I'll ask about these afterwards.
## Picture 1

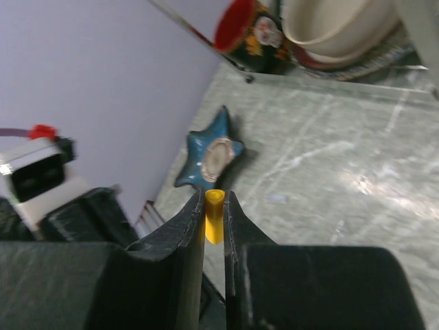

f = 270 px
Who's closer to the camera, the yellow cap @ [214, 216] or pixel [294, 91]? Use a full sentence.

Between pixel [294, 91] and the yellow cap @ [214, 216], the nearer to the camera turns out to be the yellow cap @ [214, 216].

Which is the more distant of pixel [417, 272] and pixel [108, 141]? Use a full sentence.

In terms of distance to the camera, between pixel [417, 272] and pixel [108, 141] the larger belongs to pixel [108, 141].

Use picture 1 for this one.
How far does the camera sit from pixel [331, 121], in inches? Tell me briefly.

The distance from the camera to pixel [331, 121] is 16.1 in.

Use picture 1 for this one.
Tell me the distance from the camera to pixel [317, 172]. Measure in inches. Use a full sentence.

As far as I can tell, pixel [317, 172] is 15.7 in from the camera.

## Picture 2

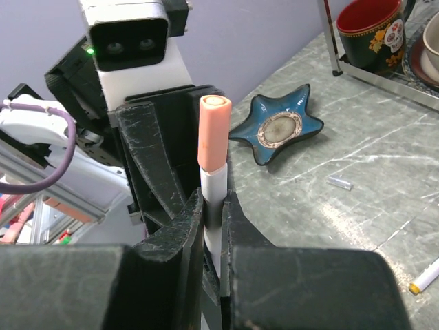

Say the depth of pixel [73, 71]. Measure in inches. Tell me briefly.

The depth of pixel [73, 71] is 8.2 in.

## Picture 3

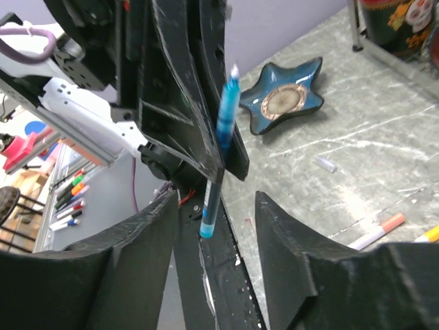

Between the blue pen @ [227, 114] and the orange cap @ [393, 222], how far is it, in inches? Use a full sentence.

The blue pen @ [227, 114] lies at a distance from the orange cap @ [393, 222] of about 12.5 in.

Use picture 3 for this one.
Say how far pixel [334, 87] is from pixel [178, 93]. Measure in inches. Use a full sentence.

In the real scene, pixel [334, 87] and pixel [178, 93] are separated by 18.2 in, point to point.

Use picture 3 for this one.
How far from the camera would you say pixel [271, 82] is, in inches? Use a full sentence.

Seen from the camera, pixel [271, 82] lies at a depth of 24.5 in.

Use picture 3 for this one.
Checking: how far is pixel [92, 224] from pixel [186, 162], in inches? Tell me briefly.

From pixel [92, 224] to pixel [186, 162] it is 13.6 in.

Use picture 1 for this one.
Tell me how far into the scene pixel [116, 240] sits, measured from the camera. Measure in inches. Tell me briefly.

Pixel [116, 240] sits 9.0 in from the camera.

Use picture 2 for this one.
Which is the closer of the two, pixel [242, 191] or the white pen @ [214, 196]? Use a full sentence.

In the comparison between pixel [242, 191] and the white pen @ [214, 196], the closer to the camera is the white pen @ [214, 196].

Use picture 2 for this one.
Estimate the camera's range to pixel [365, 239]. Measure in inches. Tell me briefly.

The camera depth at pixel [365, 239] is 15.3 in.

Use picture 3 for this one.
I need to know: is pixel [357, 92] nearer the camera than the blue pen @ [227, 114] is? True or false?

False.

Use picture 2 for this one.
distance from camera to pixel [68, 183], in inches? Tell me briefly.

The camera sees pixel [68, 183] at a depth of 27.5 in.

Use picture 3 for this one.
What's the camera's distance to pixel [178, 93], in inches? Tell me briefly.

The range from the camera to pixel [178, 93] is 7.1 in.

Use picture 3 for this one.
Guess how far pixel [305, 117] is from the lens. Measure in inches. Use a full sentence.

Seen from the camera, pixel [305, 117] lies at a depth of 21.2 in.

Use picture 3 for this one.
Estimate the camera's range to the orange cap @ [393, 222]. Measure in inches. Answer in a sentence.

The camera's distance to the orange cap @ [393, 222] comes out to 13.6 in.

